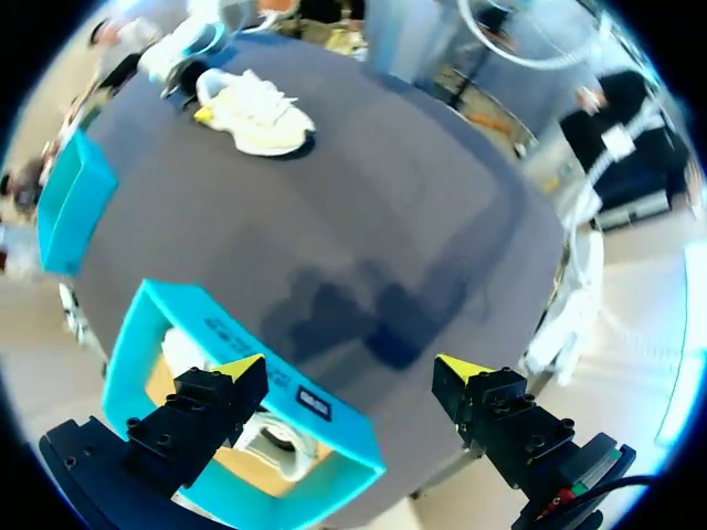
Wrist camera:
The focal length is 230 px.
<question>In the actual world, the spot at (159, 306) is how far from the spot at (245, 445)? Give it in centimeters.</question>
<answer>19.5 cm.</answer>
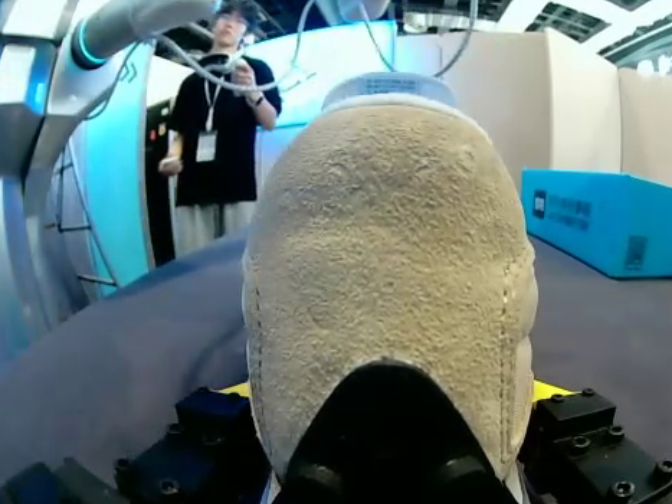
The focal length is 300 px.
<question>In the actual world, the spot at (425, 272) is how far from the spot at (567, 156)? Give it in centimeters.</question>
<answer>184.0 cm.</answer>
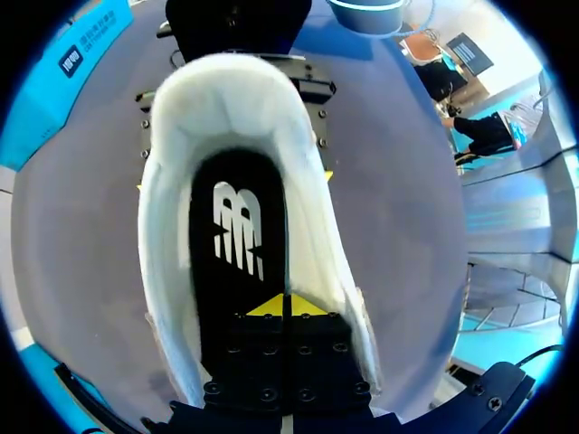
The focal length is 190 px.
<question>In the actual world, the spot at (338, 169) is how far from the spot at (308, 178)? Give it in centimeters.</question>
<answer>10.9 cm.</answer>
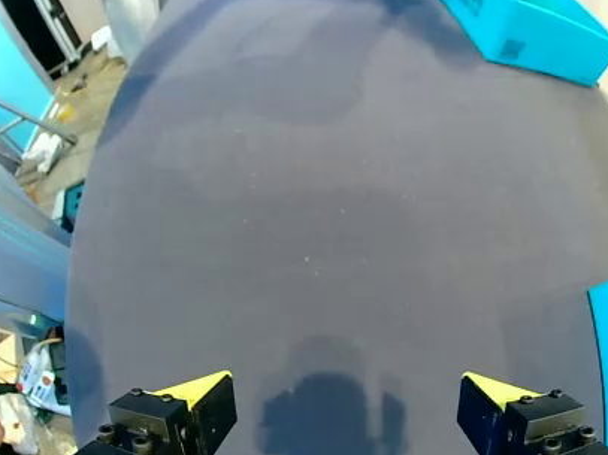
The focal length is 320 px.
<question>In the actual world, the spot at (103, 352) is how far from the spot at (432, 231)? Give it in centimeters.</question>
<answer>38.5 cm.</answer>
